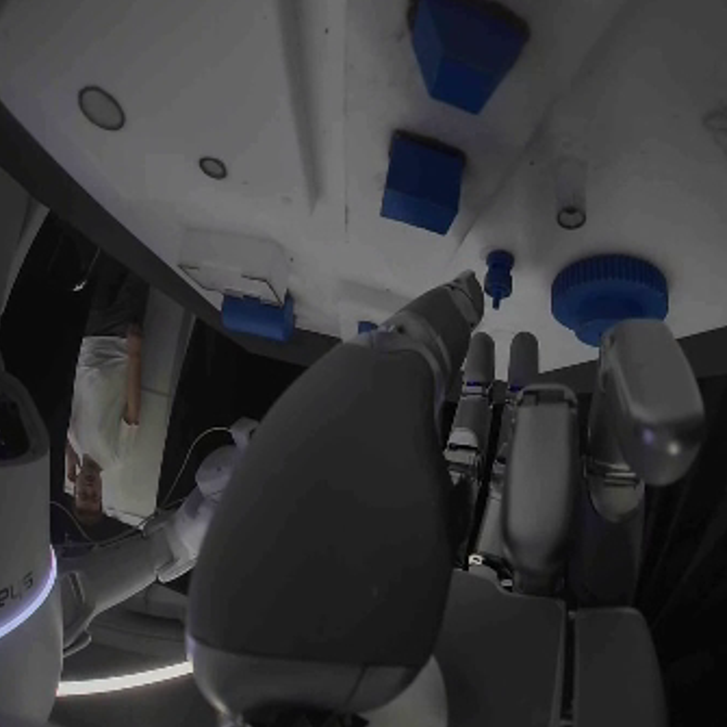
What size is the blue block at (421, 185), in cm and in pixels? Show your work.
Real size ≈ 2.1 cm
Edges: (410, 225), (434, 144)
Apparent size = √((434 − 410)² + (225 − 144)²) = 84 px
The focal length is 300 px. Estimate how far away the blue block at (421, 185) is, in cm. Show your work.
Distance from the camera = focal length × real size ÷ apparent size = 300 × 2.1 ÷ 84 = 7.5 cm
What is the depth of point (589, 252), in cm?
11.2
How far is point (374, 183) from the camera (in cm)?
9.5
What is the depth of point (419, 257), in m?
0.137
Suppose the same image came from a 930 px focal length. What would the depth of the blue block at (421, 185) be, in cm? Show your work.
Distance from the camera = focal length × real size ÷ apparent size = 930 × 2.1 ÷ 84 = 23.2 cm
